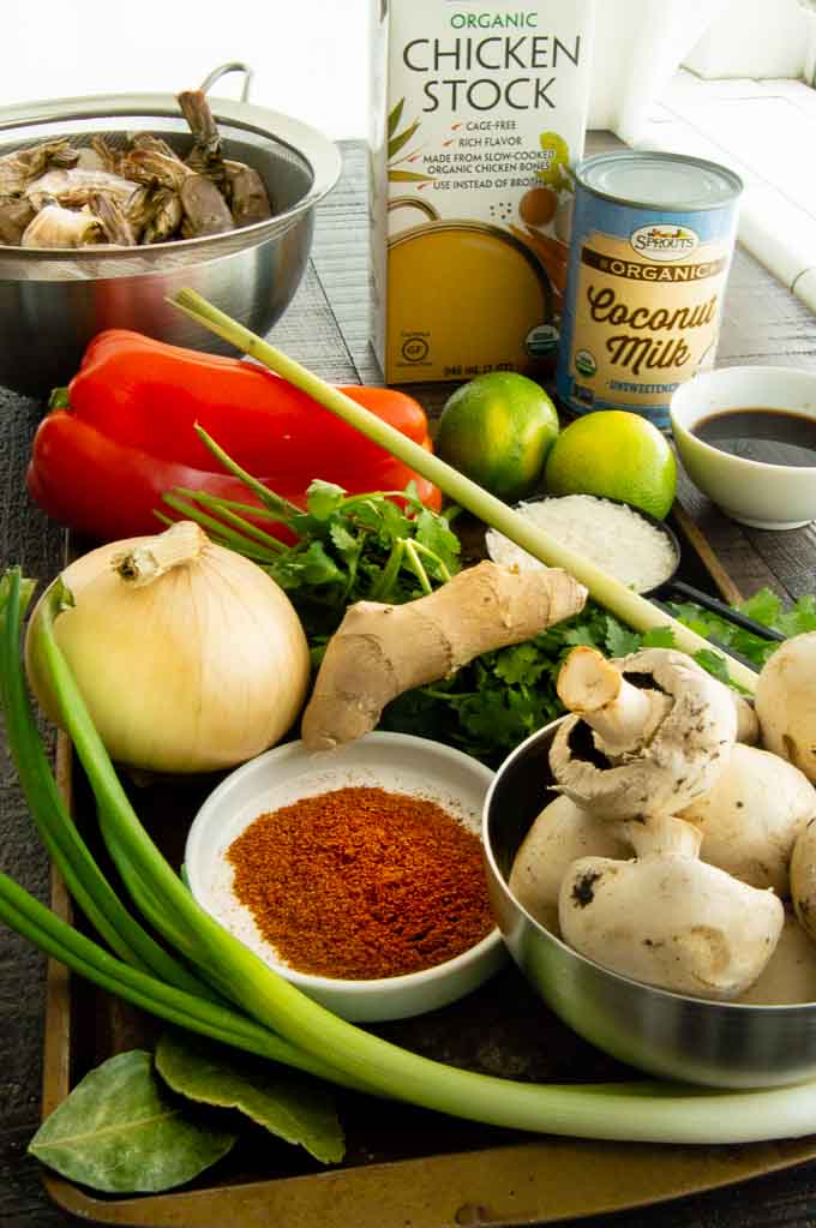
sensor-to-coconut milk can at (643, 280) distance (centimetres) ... 79.9
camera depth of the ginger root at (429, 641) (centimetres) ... 64.4
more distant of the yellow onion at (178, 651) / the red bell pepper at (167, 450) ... red bell pepper
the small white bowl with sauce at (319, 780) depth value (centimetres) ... 65.1
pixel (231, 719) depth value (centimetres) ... 63.0
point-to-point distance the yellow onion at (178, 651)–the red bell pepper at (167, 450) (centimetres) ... 15.9
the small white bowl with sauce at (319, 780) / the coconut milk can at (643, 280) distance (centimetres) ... 27.1
